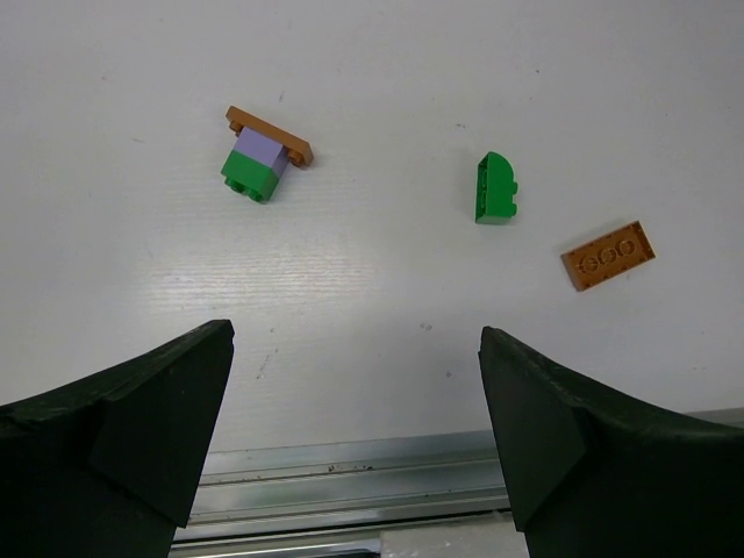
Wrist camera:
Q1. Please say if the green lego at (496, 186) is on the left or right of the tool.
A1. Right for the green lego at (496, 186).

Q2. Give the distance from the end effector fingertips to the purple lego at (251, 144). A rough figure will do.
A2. 22 cm from the fingertips.

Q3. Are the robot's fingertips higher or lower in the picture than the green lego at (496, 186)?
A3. In the picture, the robot's fingertips appear lower than the green lego at (496, 186).

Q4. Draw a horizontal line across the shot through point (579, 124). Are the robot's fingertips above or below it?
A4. The robot's fingertips appear below point (579, 124) in the shot.

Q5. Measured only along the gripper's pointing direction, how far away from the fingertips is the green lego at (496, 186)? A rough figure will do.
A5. I'd say 18 cm.

